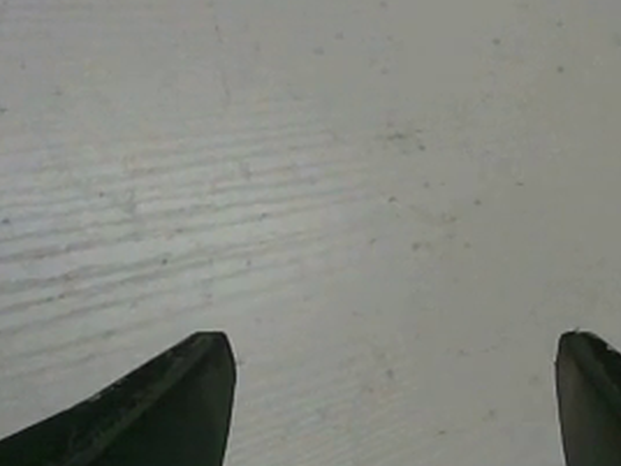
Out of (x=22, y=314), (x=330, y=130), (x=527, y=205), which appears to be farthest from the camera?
(x=527, y=205)

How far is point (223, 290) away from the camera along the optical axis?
0.236 meters

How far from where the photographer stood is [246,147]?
249 millimetres

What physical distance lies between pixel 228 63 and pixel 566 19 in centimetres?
13.3

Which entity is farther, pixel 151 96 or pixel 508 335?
pixel 508 335

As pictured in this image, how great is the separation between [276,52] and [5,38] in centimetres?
7.1

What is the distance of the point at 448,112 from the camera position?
0.282 metres

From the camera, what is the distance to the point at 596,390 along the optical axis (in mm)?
111

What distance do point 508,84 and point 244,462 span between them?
0.151m

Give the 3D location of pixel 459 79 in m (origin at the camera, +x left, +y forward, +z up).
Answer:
(-0.048, 0.287, 0.049)

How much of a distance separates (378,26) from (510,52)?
5.1 centimetres

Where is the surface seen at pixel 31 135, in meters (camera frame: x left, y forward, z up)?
(0.066, 0.225, 0.023)

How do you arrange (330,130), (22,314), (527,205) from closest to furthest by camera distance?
(22,314)
(330,130)
(527,205)

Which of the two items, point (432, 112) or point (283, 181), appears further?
point (432, 112)

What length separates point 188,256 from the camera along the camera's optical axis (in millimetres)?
234

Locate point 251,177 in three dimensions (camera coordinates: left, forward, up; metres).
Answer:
(0.015, 0.247, 0.015)

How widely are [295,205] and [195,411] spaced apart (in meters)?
0.125

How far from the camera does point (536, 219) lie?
287 millimetres

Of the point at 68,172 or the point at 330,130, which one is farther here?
the point at 330,130

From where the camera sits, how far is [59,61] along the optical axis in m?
0.232

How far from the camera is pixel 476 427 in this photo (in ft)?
0.845

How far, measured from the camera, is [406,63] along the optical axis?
0.279 meters

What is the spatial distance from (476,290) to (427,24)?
86mm
